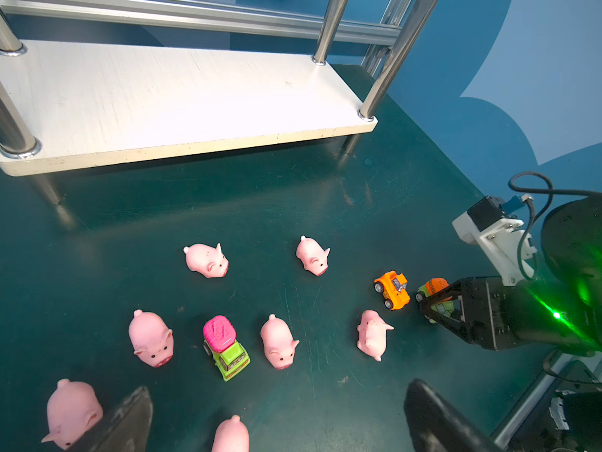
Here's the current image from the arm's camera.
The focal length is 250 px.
Prompt: Quick one, camera's view: which side of the pink pig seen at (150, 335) is farther from the gripper, left or right?
Response: left

Prompt: In a camera coordinate system whose z axis points into the scene, would the orange car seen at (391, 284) sit at a lower z than the pink pig?
Response: no

Prompt: Scanning the photo from its right edge to its left, does the centre come after or before the pink pig?
Response: before

Prompt: From the camera's perspective, should a hand pushing the orange car sideways away from the gripper start on its left or right side?
Response: left

